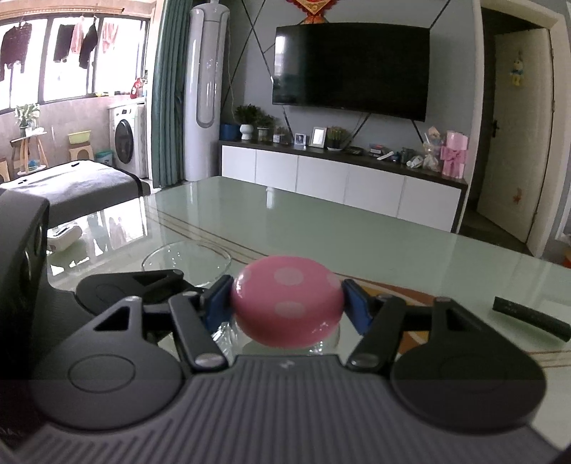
For this image, determine the depth of the table at (321, 221). (Unit: centimeters) Leave out the unit.
68
Which is the more distant of the spot at (480, 46) and the spot at (155, 164)?
spot at (155, 164)
Measure the straight-line distance from the spot at (436, 103) to the table at (321, 221). (Unit: centimeters) Leave out the unit.
191
Between the spot at (493, 227) and the spot at (100, 205), which is at greater depth?
spot at (493, 227)
How far is the spot at (425, 142) from where the picture was taken (centimeters)? Leave out the unit.
199
Given 400 centimeters, is the spot at (436, 103) nearer the camera than that? (yes/no)
Yes.
